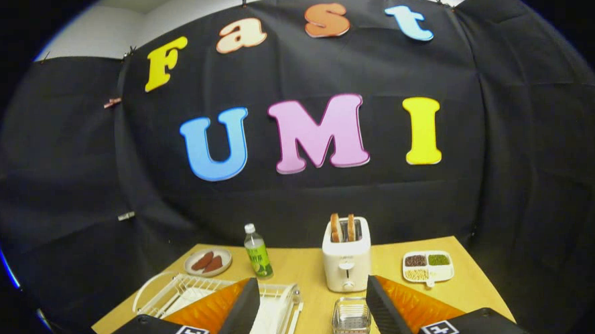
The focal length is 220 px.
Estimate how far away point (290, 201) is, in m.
0.84
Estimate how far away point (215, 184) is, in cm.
84.6
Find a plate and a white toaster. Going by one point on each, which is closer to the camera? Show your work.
Plate: pixel (220, 252), depth ≈ 78.1 cm
White toaster: pixel (348, 254), depth ≈ 49.5 cm
Depths: 49.5 < 78.1
Closer to the camera: white toaster
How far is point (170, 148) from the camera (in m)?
0.82
